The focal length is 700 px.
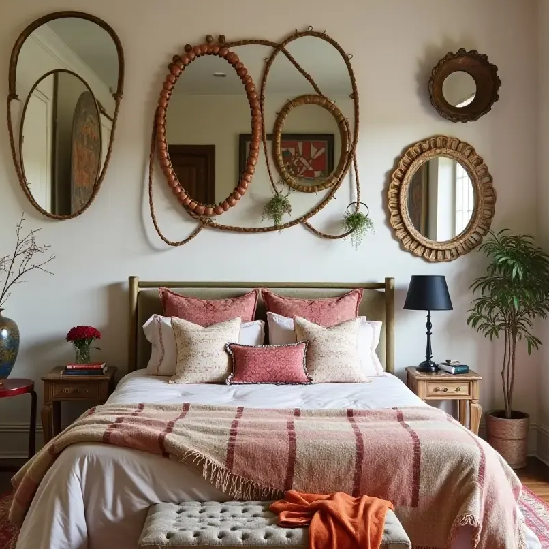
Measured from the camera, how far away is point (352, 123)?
4.90m

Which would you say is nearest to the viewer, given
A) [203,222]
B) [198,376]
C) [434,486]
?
[434,486]

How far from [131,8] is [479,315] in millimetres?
3160

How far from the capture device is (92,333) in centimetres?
453

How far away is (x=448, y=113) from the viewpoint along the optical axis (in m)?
4.86

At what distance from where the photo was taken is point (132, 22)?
15.7ft

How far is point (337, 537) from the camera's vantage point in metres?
2.44

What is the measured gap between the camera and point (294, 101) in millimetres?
4857

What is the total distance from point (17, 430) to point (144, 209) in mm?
1757

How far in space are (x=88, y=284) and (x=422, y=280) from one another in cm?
225

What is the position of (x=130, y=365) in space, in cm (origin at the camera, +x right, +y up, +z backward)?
(-98, -62, -471)

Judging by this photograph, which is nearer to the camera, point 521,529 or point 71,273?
point 521,529

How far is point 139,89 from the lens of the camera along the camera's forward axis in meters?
4.81

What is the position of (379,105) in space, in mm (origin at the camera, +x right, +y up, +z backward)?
(725, 1167, -4910)

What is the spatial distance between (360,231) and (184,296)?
1289mm

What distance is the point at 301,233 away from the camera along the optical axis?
4.88 metres

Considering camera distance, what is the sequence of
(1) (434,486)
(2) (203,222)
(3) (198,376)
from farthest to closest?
1. (2) (203,222)
2. (3) (198,376)
3. (1) (434,486)

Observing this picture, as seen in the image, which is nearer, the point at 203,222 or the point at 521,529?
the point at 521,529

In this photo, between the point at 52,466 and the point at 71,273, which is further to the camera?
the point at 71,273

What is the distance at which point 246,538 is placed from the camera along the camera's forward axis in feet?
7.86

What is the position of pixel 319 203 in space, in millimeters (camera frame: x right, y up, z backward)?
(312, 491, -4885)

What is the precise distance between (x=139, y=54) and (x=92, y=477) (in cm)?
311

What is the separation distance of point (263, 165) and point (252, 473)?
102 inches
